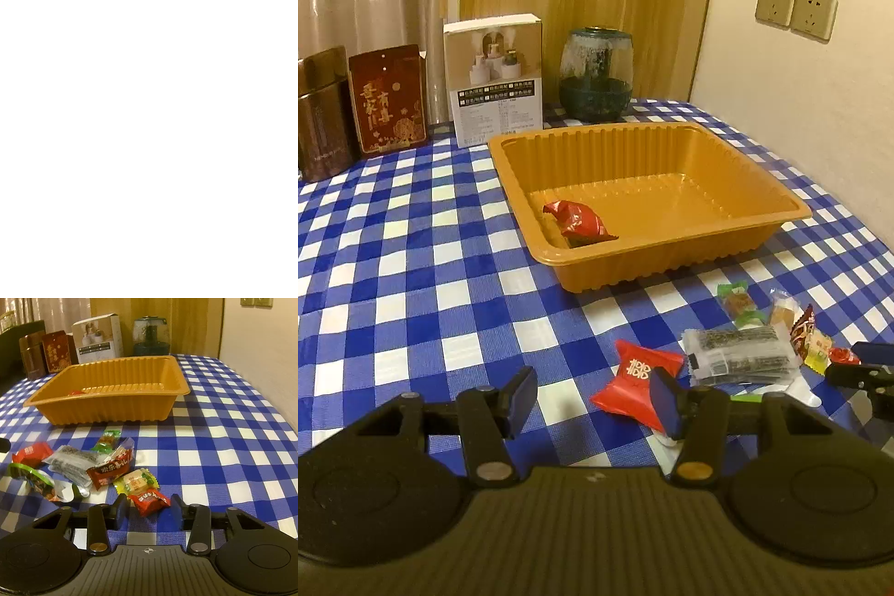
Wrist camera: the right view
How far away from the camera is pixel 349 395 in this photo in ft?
0.609

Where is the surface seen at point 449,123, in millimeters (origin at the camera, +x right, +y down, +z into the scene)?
(-257, -304, 503)

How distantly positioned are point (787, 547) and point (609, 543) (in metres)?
0.029

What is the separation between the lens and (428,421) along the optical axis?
0.083 meters

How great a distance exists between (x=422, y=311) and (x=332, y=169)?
0.344 metres

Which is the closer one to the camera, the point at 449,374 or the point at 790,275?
the point at 449,374

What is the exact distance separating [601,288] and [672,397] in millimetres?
180

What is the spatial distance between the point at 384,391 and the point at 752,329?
0.876ft

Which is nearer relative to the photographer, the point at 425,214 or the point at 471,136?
the point at 425,214

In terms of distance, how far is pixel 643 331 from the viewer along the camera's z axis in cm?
25.3

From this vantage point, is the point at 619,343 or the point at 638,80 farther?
the point at 638,80

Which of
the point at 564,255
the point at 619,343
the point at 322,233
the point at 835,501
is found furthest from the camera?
the point at 322,233

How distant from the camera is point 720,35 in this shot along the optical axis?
1.725ft

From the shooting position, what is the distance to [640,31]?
0.518 m

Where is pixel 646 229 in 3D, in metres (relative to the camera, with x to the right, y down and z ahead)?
(0.051, -0.068, 0.337)

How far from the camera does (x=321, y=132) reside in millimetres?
320

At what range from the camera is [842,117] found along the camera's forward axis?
382 millimetres

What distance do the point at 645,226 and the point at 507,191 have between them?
5.93 inches

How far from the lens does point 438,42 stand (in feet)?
2.932

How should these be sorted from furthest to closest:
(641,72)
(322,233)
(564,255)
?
(641,72)
(322,233)
(564,255)

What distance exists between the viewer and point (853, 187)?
0.414 meters

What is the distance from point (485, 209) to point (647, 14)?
53.1 centimetres

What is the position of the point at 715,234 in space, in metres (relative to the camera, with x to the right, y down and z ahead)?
(0.095, -0.051, 0.260)
